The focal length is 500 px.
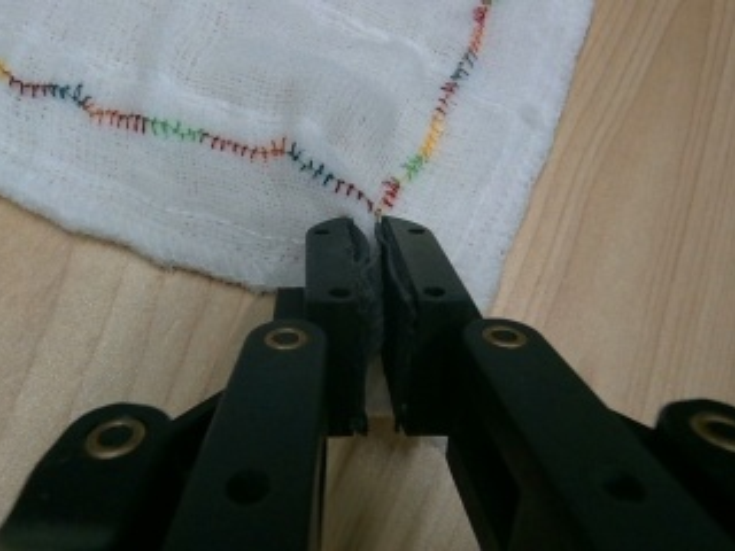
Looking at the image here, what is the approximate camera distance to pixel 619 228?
131 mm

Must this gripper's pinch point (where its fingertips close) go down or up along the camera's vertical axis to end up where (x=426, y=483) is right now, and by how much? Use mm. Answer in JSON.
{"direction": "down", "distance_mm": 47}

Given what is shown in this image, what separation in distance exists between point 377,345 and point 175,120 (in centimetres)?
7.4

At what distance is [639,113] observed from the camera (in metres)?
0.146

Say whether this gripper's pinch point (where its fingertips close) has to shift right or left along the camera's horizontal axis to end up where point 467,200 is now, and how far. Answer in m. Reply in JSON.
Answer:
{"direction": "right", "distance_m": 0.025}

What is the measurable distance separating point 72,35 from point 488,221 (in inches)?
4.54

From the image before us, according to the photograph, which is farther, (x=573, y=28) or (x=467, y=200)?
(x=573, y=28)

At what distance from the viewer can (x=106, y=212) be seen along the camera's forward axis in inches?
4.31

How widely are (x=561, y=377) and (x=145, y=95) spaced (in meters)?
0.112

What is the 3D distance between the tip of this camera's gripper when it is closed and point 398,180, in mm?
20

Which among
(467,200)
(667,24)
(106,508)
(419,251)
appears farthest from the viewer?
(667,24)

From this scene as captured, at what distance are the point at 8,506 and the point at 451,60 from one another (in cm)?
14.5

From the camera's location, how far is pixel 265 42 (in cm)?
12.9

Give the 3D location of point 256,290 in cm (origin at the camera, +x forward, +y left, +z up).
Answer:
(10.3, 2.3, -0.3)

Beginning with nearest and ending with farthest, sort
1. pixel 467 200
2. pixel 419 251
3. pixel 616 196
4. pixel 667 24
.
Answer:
1. pixel 419 251
2. pixel 467 200
3. pixel 616 196
4. pixel 667 24

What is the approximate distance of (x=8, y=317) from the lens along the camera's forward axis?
0.324ft

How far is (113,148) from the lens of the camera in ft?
0.376

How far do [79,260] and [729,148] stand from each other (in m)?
0.172

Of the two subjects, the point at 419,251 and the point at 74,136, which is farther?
the point at 74,136

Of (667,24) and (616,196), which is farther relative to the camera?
(667,24)

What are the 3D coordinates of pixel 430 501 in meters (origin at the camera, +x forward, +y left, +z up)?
(0.101, -0.012, -0.045)

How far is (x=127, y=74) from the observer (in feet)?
0.399

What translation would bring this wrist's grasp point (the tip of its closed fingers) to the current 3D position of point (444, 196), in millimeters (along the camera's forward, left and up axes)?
(5, -20, 13)

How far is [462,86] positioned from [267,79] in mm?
52

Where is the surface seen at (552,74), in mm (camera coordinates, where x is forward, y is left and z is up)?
(144, -52, 57)

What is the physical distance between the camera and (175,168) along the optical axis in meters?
0.115

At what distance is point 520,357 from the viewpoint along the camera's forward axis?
0.070m
